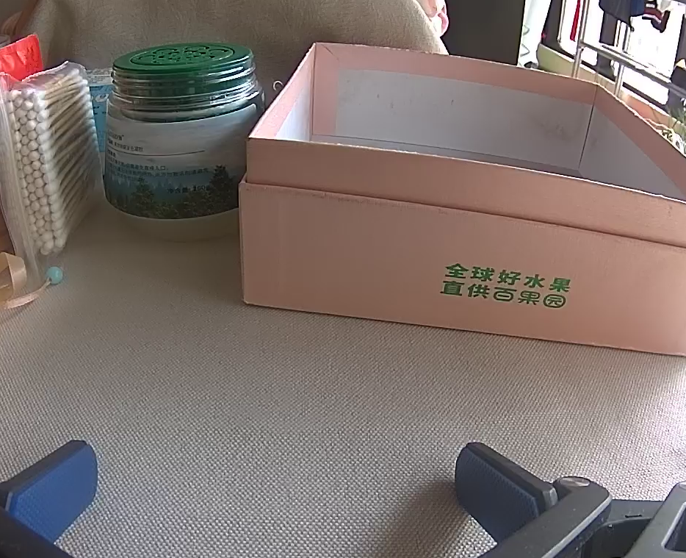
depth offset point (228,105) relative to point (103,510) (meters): 0.09
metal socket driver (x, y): Metal socket driver not found
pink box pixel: (489,279)
